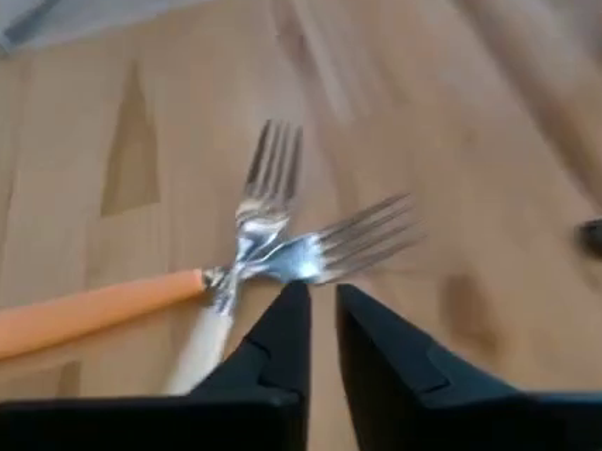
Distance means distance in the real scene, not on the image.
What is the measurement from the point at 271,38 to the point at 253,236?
0.432 ft

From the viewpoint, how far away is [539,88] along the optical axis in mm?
221

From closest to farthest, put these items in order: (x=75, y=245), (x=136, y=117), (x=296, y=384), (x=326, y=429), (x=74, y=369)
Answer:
(x=296, y=384) → (x=326, y=429) → (x=74, y=369) → (x=75, y=245) → (x=136, y=117)

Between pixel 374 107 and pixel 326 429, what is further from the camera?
pixel 374 107

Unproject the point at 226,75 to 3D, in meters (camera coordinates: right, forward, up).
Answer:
(-0.042, 0.256, 0.085)

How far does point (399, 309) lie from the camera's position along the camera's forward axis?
0.583ft

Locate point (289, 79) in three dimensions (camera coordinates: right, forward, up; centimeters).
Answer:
(-0.6, 24.8, 7.9)

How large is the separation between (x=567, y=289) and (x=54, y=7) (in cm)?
35.5

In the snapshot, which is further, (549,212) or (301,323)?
(549,212)

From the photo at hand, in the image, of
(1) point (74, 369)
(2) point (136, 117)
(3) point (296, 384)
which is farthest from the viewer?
(2) point (136, 117)

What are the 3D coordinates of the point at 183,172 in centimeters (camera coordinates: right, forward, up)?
(-5.8, 22.5, 2.6)

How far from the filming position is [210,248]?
0.664 feet

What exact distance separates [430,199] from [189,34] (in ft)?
0.60

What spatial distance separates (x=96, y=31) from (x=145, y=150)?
0.389ft

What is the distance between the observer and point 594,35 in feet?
0.76

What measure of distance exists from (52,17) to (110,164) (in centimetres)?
15.2

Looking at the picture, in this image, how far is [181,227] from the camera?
0.689ft

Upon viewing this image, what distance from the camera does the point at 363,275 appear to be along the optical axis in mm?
187

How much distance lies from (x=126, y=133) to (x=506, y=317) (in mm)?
205

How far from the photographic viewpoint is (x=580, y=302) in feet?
0.56

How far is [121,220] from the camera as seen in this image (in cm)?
21.6

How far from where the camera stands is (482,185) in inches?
7.86

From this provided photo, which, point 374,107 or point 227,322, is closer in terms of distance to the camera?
point 227,322
